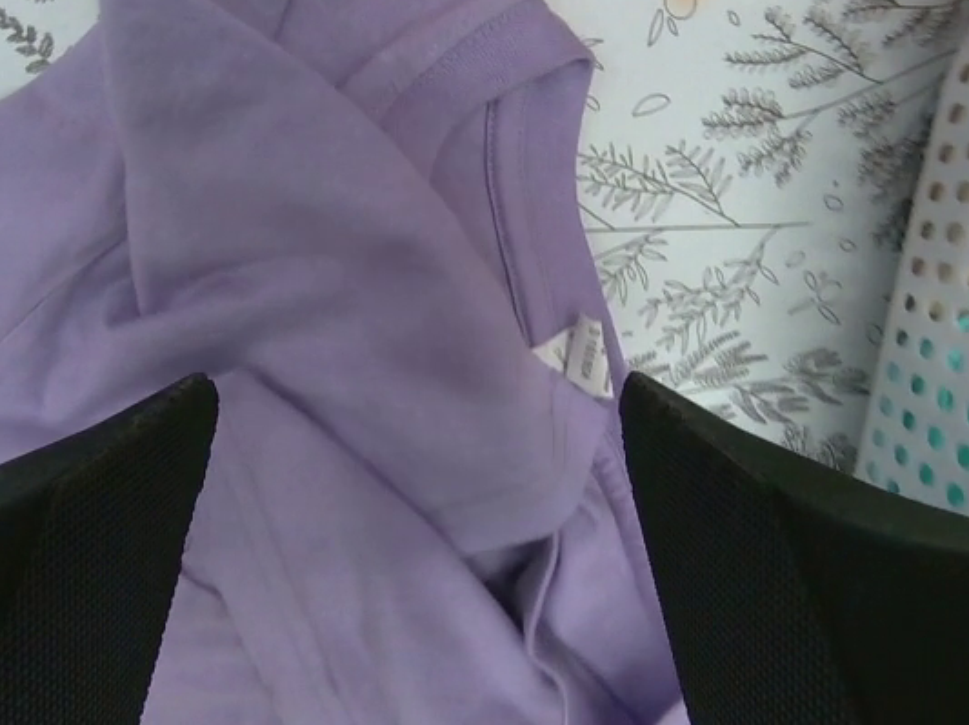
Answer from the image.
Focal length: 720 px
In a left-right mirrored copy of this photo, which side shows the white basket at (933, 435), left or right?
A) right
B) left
B
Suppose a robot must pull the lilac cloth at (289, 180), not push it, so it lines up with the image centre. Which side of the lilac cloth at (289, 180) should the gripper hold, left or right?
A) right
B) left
A
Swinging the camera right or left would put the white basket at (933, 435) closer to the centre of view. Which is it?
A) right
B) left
A
